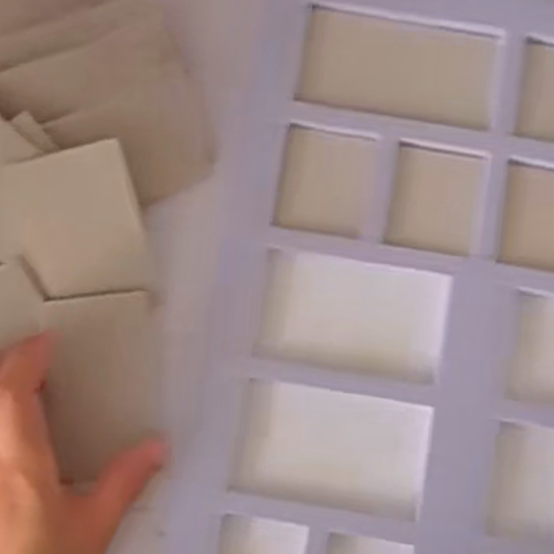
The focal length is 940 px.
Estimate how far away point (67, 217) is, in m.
0.444
